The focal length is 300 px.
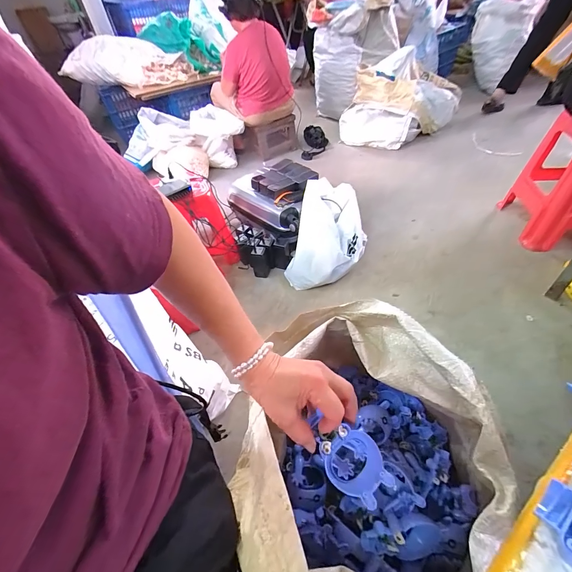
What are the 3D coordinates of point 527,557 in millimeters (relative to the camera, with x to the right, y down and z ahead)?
(117, 131, 143)

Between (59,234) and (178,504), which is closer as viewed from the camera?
(59,234)

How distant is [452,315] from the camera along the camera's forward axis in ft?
3.430

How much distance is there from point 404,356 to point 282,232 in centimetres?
94.3

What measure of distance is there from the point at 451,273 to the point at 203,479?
1174 mm

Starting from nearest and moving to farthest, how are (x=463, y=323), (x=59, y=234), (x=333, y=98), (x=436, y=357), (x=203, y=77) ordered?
(x=59, y=234)
(x=436, y=357)
(x=463, y=323)
(x=203, y=77)
(x=333, y=98)

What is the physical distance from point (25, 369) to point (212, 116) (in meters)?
2.142

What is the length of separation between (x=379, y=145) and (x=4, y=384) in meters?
2.386

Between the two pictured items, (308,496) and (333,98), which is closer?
(308,496)

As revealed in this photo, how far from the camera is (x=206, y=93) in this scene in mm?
2027

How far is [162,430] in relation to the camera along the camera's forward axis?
0.959 ft

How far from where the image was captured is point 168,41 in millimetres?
2087

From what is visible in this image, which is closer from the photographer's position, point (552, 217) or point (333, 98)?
point (552, 217)

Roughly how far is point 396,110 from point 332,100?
0.705 m

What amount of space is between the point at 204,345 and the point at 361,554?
31.65 inches

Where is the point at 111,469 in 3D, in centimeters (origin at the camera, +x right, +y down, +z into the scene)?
(-13.4, 14.1, 22.8)

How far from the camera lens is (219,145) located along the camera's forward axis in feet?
6.280

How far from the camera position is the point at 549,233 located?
117.4 cm

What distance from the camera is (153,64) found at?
1968 millimetres

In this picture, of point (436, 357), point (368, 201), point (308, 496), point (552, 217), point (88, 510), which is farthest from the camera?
point (368, 201)

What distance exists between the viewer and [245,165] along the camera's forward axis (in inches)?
79.23

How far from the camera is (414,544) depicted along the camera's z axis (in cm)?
35.4

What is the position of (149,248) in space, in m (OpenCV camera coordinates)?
(-0.102, -0.028, 0.220)
